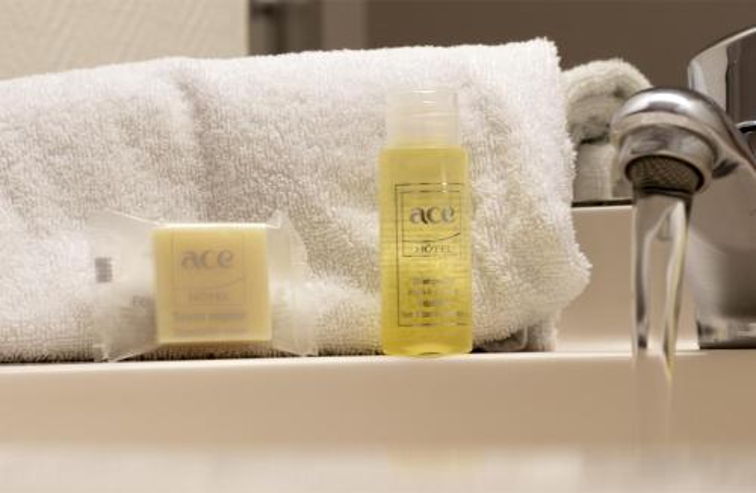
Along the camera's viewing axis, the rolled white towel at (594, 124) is 65.2 cm out.
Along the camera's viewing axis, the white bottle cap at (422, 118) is 53.0 cm out.
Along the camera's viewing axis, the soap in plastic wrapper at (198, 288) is 54.2 cm out.
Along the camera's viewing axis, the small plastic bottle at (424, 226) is 52.4 cm out.
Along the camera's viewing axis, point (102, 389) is 52.2 cm out.
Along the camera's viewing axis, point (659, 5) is 65.5 cm out.
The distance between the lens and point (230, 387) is 51.9 cm.
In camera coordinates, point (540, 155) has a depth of 56.9 cm.
